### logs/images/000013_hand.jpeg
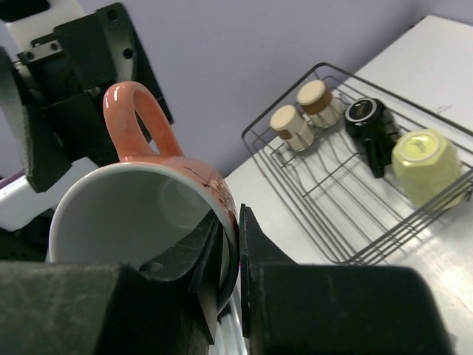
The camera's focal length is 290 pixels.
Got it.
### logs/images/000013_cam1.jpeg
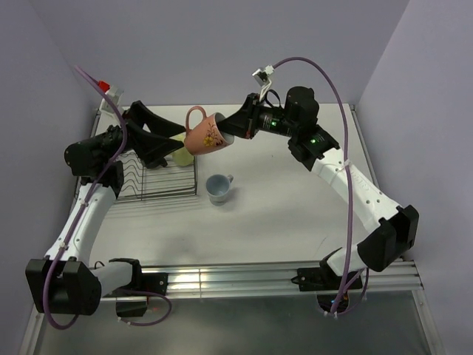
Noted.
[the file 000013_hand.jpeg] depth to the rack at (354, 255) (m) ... 0.38
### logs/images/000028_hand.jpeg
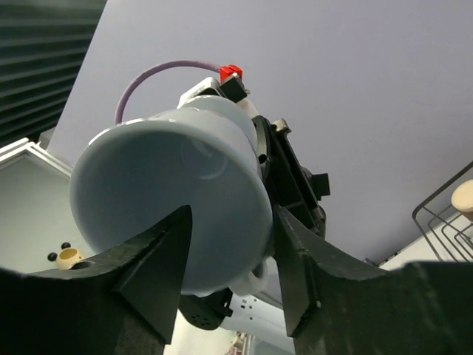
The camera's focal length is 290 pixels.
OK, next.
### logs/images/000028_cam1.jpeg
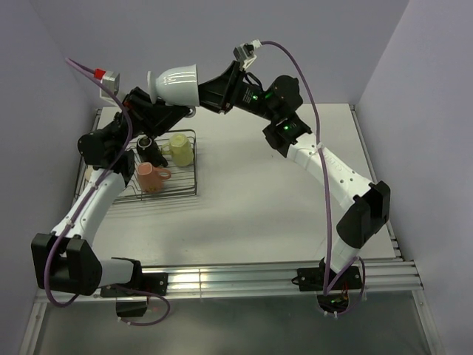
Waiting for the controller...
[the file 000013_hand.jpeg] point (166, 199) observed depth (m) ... 0.18
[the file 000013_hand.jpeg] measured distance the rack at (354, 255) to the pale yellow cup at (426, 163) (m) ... 0.15
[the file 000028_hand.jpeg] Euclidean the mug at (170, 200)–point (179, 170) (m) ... 0.02
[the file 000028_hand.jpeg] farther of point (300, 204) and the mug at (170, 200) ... point (300, 204)
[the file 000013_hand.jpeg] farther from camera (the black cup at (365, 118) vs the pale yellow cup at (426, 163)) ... black cup
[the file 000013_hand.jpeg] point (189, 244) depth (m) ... 0.09
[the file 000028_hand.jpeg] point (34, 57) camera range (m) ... 3.00
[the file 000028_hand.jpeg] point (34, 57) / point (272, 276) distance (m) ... 3.48
